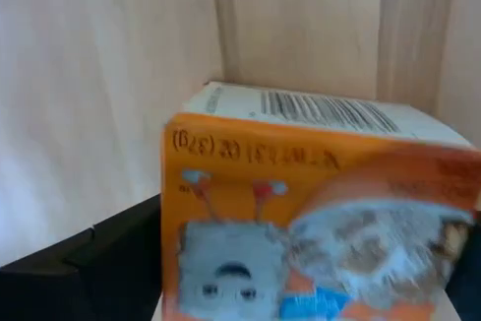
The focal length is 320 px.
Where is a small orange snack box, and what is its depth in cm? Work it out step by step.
Pixel: (322, 186)
Opposite edges: (162, 201), (477, 201)
Span in the image = 477 − 162 = 315 px
Actual span ≈ 7.2 cm
Depth = focal length × actual span / span in the image = 320 × 7.2 / 315 = 7.3 cm
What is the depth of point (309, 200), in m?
0.07
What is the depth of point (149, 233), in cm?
8.0
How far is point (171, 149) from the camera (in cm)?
6.6
